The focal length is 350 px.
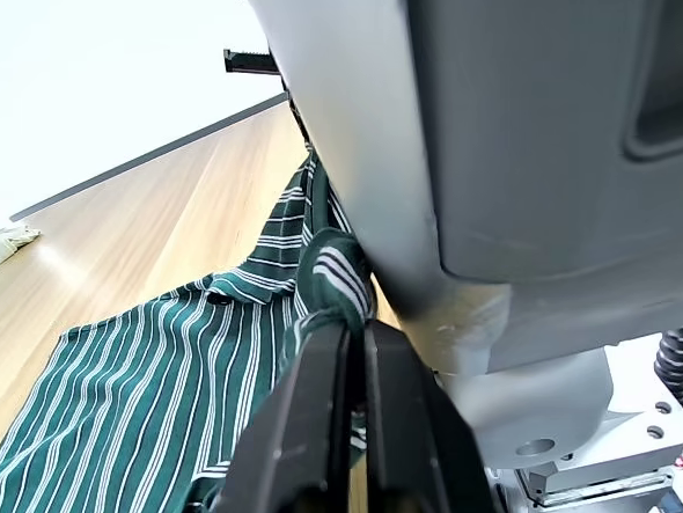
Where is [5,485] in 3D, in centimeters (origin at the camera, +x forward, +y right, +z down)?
(22.1, -22.4, 15.2)

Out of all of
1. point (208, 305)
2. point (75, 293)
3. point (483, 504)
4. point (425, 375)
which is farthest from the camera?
point (75, 293)

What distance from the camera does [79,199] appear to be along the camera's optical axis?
784mm

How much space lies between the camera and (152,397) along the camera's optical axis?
247 millimetres

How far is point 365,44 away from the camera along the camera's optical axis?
6.5 centimetres

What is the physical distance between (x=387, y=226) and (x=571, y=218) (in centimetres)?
4.0

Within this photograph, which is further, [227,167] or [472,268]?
[227,167]

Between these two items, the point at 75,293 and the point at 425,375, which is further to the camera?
the point at 75,293

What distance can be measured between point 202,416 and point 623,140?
0.818 ft

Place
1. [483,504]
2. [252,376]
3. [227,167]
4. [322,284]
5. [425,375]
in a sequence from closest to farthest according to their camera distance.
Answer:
[483,504]
[425,375]
[322,284]
[252,376]
[227,167]

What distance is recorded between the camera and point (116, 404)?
0.820 ft

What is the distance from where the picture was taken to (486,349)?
0.373ft

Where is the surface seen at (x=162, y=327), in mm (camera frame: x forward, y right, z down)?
(321, -163, 65)

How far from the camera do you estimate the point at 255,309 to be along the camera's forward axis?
0.307 m

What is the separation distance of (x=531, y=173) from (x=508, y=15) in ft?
0.089

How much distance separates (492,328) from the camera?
106mm

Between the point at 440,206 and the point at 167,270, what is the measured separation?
16.05 inches

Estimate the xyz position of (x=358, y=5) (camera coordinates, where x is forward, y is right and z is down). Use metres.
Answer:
(0.065, 0.003, -0.043)

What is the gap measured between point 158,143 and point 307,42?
890 millimetres

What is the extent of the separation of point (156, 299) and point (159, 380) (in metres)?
0.122

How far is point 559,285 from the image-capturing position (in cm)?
9.2

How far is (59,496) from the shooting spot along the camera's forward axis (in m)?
0.209

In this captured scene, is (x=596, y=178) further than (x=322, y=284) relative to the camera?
No
